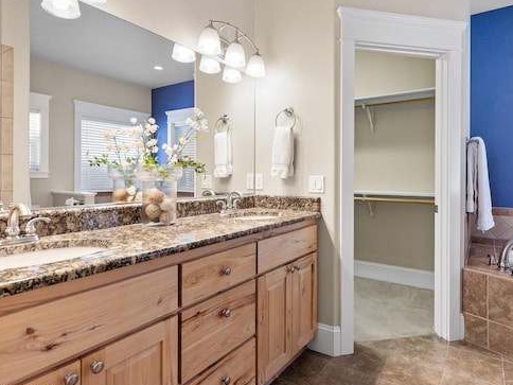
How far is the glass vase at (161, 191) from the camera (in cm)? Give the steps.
Endpoints: (159, 167), (159, 225)
Real size ≈ 28.3 cm
Size in pixels = 225 - 167 = 58 px
Focal length ≈ 330 px
Depth = focal length · real size / size in pixels = 330 · 28.3 / 58 = 161.0 cm
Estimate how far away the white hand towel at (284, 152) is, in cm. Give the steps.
Endpoints: (283, 126), (282, 179)
Real size ≈ 35.7 cm
Size in pixels = √((283 - 282)² + (179 - 126)²) = 53 px
Depth = focal length · real size / size in pixels = 330 · 35.7 / 53 = 222.3 cm
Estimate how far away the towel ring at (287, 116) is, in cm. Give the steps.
Endpoints: (274, 118), (296, 117)
Real size ≈ 15.2 cm
Size in pixels = √((296 - 274)² + (118 - 117)²) = 22 px
Depth = focal length · real size / size in pixels = 330 · 15.2 / 22 = 228.0 cm
